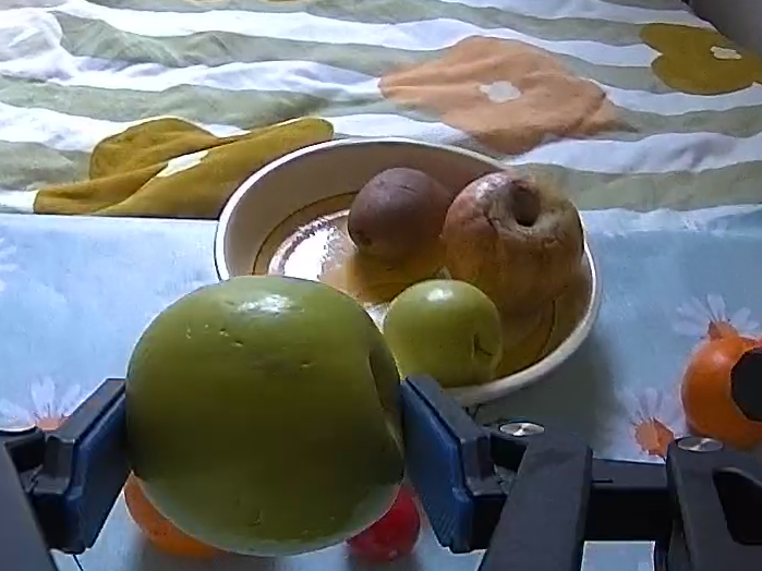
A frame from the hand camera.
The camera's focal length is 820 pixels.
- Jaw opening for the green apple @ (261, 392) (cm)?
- 4.4 centimetres wide.
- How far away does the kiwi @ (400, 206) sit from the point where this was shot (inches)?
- That's 17.1 inches.
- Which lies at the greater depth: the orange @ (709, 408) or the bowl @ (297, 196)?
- The farther one is the bowl.
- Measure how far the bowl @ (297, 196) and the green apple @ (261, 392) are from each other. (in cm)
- I get 35.7 centimetres.
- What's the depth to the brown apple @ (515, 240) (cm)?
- About 37.9 centimetres from the camera.
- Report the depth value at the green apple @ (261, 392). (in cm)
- It's roughly 12.2 centimetres from the lens.
